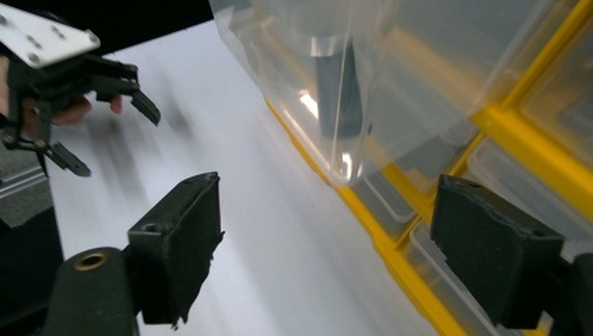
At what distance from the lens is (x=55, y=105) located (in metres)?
0.305

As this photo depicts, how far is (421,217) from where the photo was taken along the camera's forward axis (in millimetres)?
220

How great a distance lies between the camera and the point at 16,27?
0.827 ft

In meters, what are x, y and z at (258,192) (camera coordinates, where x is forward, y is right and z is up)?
(0.359, -0.045, -0.029)

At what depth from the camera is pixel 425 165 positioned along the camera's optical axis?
0.645ft

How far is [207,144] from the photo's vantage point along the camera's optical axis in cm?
40.0

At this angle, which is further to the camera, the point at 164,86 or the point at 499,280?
the point at 164,86

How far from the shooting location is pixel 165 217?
7.0 centimetres

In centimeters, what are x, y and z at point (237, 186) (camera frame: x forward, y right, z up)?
(36.5, -7.0, -2.3)

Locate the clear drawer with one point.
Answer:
[390,84]

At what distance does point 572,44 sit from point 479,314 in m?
0.172

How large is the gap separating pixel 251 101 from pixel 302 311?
28.7 cm

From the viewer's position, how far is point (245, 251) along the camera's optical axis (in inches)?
12.67

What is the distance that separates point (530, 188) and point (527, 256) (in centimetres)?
8.6

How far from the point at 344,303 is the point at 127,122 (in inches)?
14.43

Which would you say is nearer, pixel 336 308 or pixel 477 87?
pixel 477 87

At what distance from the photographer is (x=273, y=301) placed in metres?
0.294
